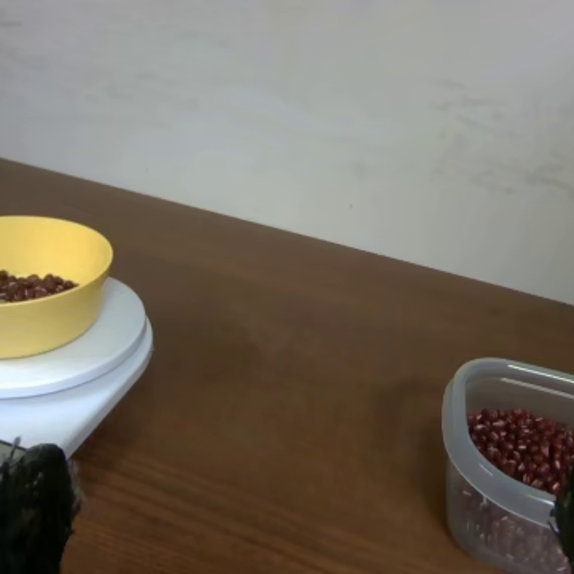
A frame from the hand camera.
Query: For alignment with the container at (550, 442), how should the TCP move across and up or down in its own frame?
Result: 5.3in to the right, 5.6in down.
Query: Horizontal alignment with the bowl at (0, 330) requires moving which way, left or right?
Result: Left.
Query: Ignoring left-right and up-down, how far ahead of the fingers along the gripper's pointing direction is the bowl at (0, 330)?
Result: 6.9in.
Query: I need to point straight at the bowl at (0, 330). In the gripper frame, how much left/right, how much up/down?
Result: 7.0in to the left, 2.7in down.
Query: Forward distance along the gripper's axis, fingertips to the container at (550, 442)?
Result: 6.7in.
